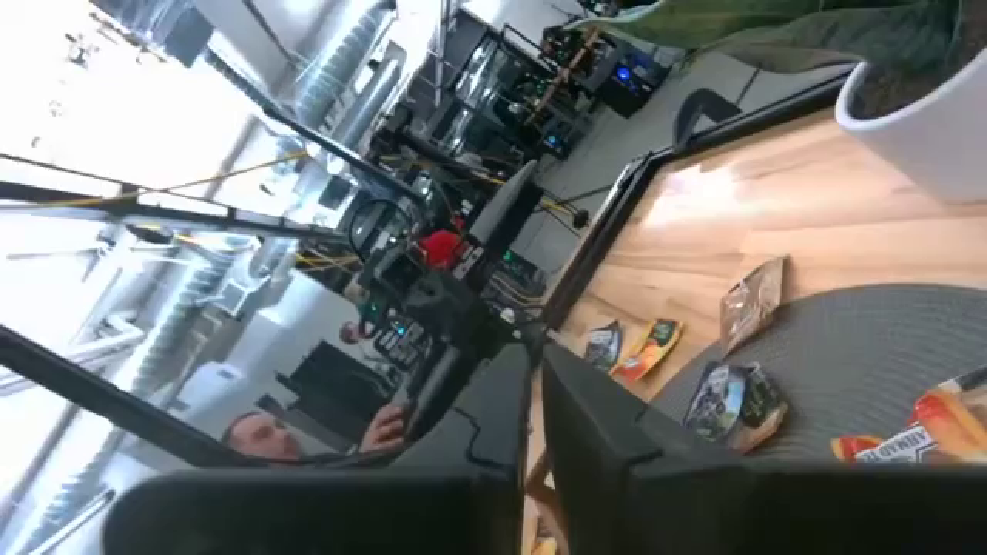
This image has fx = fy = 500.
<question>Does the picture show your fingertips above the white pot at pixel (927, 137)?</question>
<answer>no</answer>
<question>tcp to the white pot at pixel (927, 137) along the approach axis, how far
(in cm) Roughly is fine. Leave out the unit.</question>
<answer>16</answer>
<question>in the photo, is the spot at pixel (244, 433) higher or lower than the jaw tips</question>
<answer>lower</answer>
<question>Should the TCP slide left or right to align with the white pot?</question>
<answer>right</answer>
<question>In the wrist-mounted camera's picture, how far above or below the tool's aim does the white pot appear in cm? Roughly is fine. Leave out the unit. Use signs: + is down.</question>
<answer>-4</answer>
